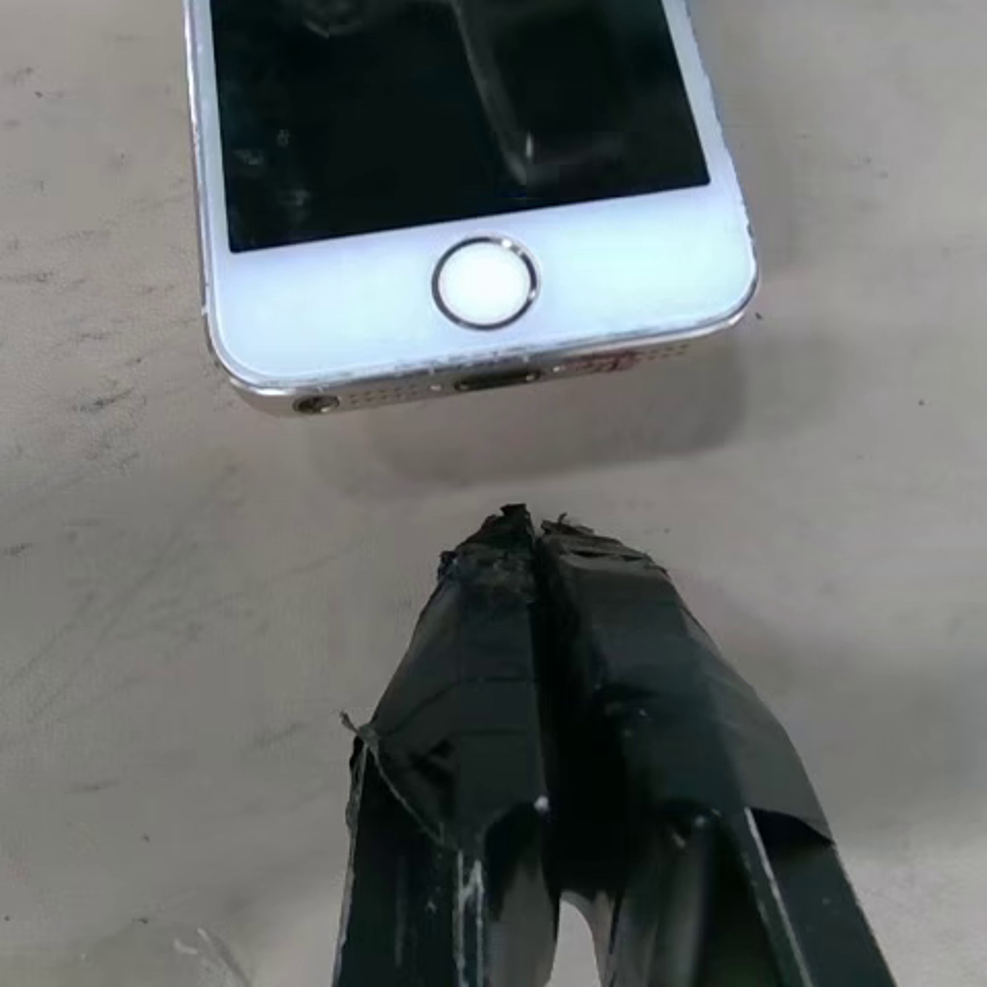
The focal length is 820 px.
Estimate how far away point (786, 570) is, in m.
0.102
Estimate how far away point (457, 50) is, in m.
0.093
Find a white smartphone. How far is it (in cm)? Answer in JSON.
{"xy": [463, 194], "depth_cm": 8.9}
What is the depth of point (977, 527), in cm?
10.2
